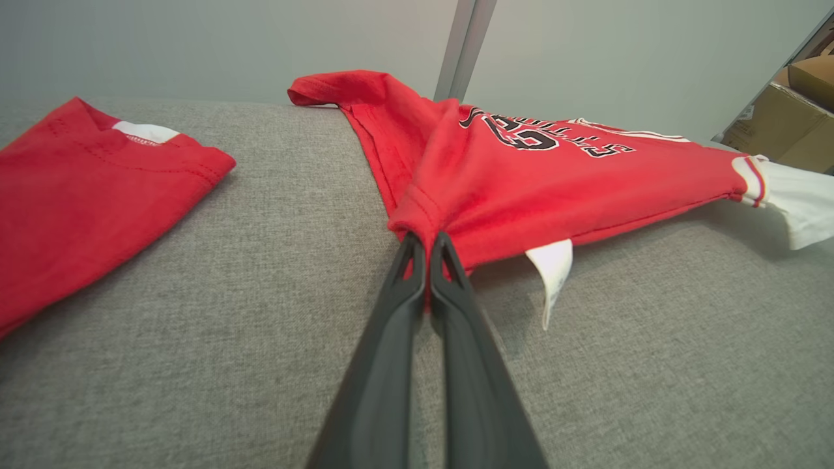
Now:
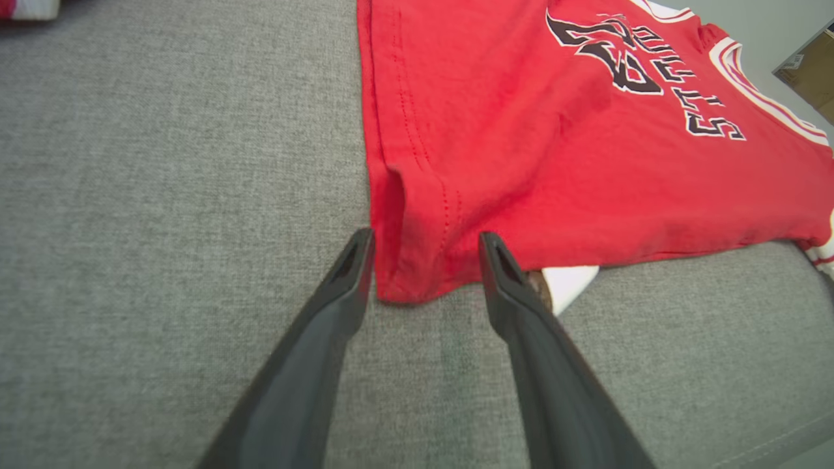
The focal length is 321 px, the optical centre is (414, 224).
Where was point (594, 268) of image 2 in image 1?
moved
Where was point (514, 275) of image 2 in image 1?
on the gripper
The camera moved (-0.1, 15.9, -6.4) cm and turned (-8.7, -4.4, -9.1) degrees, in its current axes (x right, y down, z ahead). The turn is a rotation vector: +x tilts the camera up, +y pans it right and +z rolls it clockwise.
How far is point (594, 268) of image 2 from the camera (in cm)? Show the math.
Same point in image 1: it moved, so can't triangulate
Estimated depth ≈ 13.1 cm
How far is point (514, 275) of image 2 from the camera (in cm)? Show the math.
Same point in image 1: it moves with the camera, so can't triangulate
Estimated depth ≈ 8.8 cm
